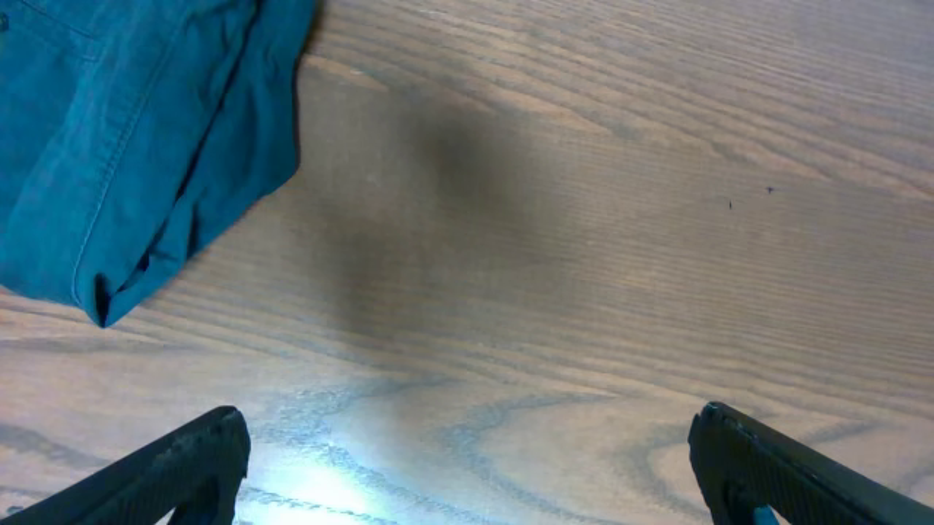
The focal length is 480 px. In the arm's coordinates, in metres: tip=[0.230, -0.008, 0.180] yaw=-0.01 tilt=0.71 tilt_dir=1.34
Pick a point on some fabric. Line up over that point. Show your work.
Fabric: at (148, 133)
Where the gripper would land: (407, 395)
Offset right in the image ≈ -0.135 m
Offset up in the image ≈ 0.125 m
Image right, in the arm's axes = (cos(yaw), sin(yaw)) = (cos(-0.01), sin(-0.01)) = (1.000, -0.010)
Image up, in the arm's axes = (-sin(yaw), cos(yaw)) = (0.010, 1.000)
Move = offset right · image right + offset up · image up = -0.135 · (1.000, -0.010) + 0.125 · (0.010, 1.000) = (-0.134, 0.126) m
Goal = tip + move = (0.230, -0.008) + (-0.134, 0.126) = (0.096, 0.118) m
Length of the move = √((-0.134)² + 0.126²) = 0.184 m
Lined up before the move (within 0.02 m)? 0.184 ≥ 0.02, so no
